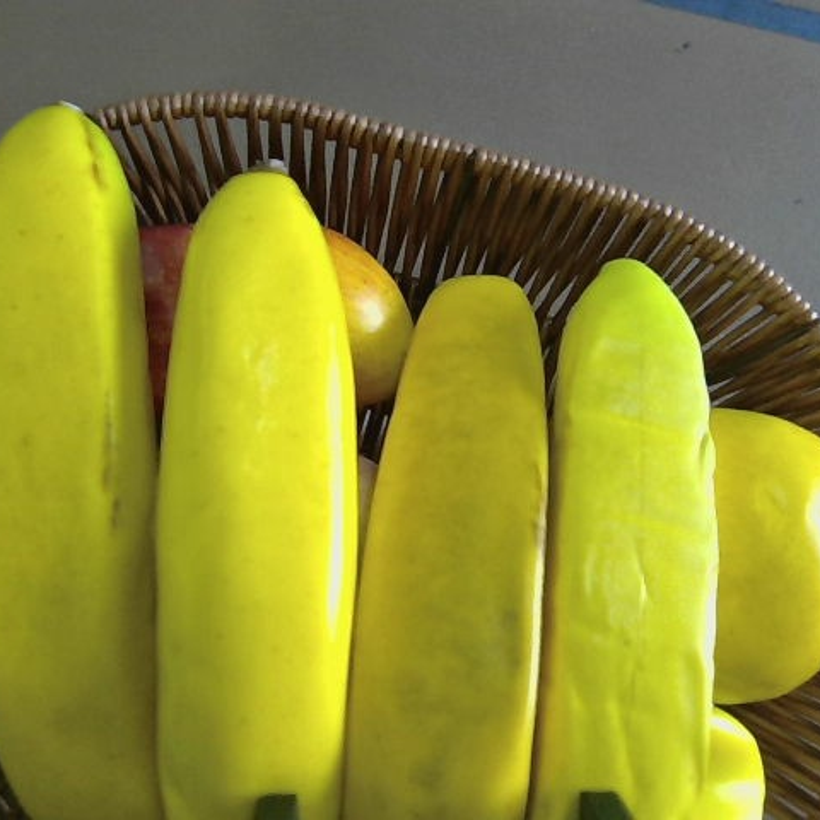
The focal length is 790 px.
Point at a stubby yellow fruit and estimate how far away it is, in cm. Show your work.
Pixel: (791, 503)
Edges: (787, 421), (791, 690)
Span in the image = √((791 - 787)² + (690 - 421)²) = 269 px
Actual span ≈ 6.6 cm
Depth = focal length × actual span / span in the image = 790 × 6.6 / 269 = 19.4 cm
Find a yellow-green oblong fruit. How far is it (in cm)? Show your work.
Pixel: (450, 607)
Edges: (367, 544), (542, 555)
Span in the image = √((542 - 367)² + (555 - 544)²) = 175 px
Actual span ≈ 3.5 cm
Depth = focal length × actual span / span in the image = 790 × 3.5 / 175 = 15.8 cm
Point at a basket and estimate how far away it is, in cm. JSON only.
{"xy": [445, 209], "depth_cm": 23.4}
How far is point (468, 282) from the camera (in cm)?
21.5
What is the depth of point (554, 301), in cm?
24.9
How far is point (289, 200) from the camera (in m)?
0.176
